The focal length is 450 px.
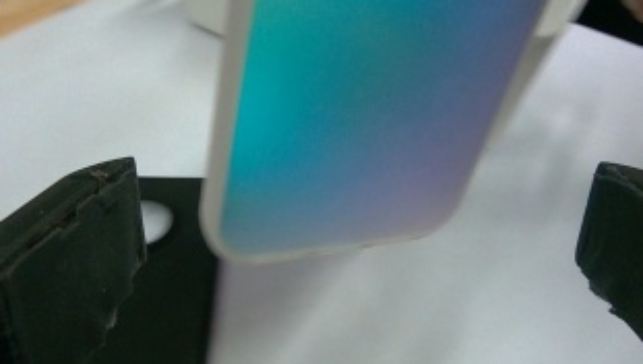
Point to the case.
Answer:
(346, 89)

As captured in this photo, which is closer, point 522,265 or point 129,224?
point 129,224

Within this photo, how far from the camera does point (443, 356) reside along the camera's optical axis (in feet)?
0.70

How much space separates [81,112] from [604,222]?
307mm

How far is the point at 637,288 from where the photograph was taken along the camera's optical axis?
3.08 inches

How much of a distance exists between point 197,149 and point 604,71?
32.9 cm

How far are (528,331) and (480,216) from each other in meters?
0.07

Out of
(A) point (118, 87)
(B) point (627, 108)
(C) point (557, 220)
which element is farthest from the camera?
(B) point (627, 108)

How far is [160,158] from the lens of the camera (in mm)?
277

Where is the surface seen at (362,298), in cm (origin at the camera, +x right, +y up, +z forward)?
(2.1, -5.9, 22.9)

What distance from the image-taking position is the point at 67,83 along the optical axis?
314mm

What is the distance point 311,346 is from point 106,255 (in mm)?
153

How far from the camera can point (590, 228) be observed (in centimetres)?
8.7

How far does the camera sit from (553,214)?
270 mm

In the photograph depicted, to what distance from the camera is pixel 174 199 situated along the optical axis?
24.5 centimetres

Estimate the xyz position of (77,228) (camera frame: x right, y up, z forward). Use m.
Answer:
(-0.038, -0.007, 0.069)

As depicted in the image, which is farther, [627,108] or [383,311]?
[627,108]

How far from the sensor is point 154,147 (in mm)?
282
